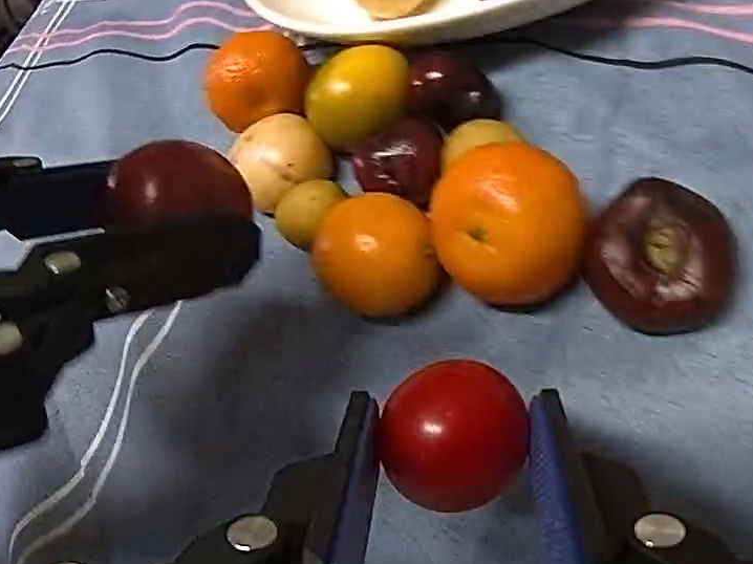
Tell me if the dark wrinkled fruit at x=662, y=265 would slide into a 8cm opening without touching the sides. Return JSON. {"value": true}
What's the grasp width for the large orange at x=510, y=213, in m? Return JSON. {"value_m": 0.041}
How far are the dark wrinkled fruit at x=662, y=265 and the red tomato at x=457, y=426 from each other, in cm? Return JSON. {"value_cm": 7.7}
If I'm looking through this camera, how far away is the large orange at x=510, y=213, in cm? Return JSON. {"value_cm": 16.3}
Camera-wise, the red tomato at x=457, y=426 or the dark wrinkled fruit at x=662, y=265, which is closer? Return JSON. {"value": "red tomato"}
